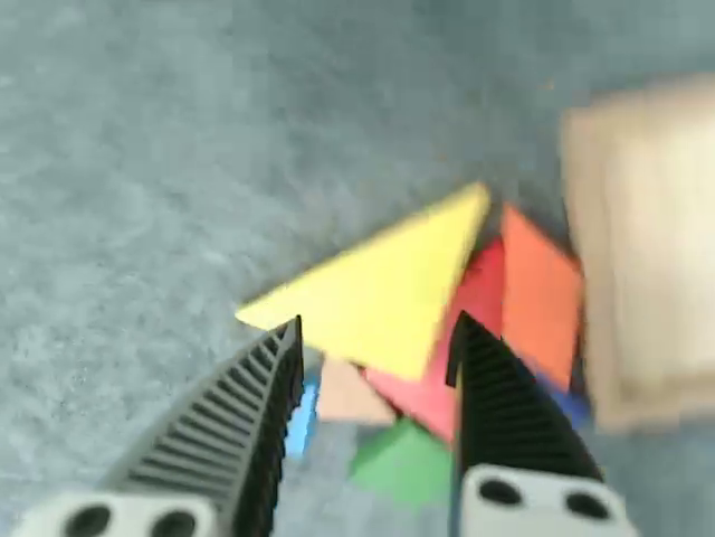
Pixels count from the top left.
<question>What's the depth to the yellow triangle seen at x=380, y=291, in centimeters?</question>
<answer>The estimated depth of the yellow triangle seen at x=380, y=291 from the camera is 17.3 centimeters.</answer>
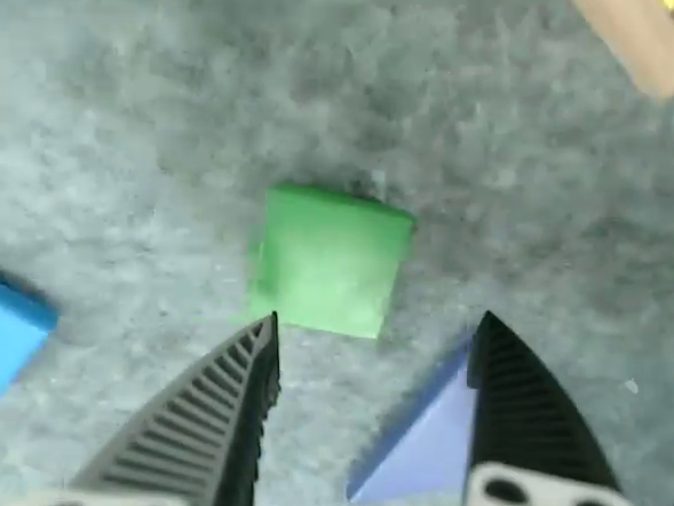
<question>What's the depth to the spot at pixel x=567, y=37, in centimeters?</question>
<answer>The estimated depth of the spot at pixel x=567, y=37 from the camera is 11.7 centimeters.</answer>
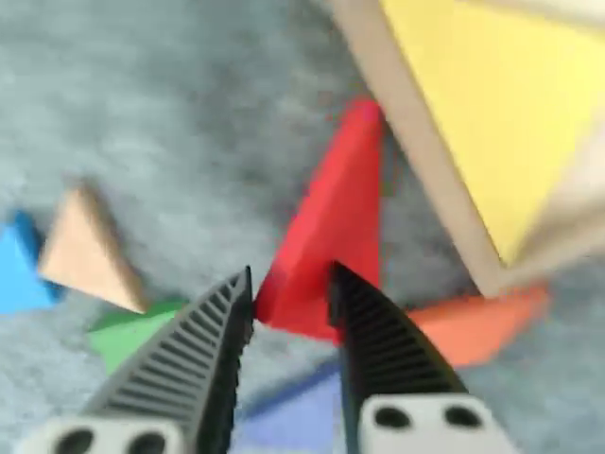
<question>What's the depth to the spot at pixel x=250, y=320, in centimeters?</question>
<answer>The estimated depth of the spot at pixel x=250, y=320 from the camera is 11.6 centimeters.</answer>
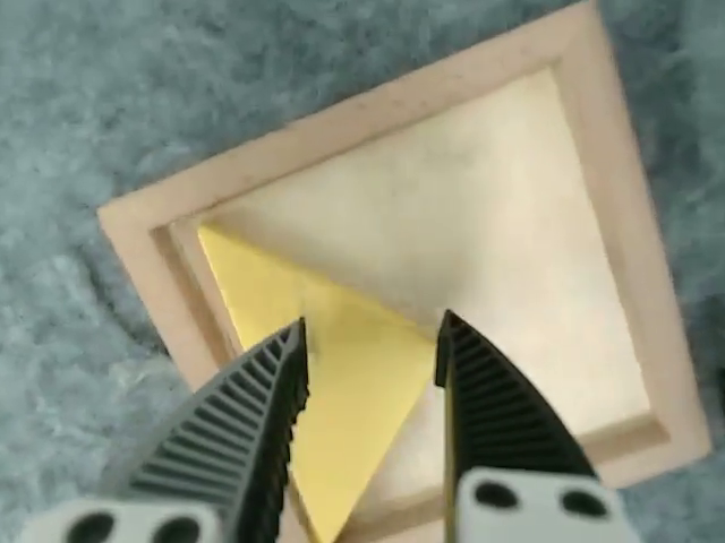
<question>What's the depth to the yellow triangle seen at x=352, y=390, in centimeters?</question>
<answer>The estimated depth of the yellow triangle seen at x=352, y=390 from the camera is 13.7 centimeters.</answer>
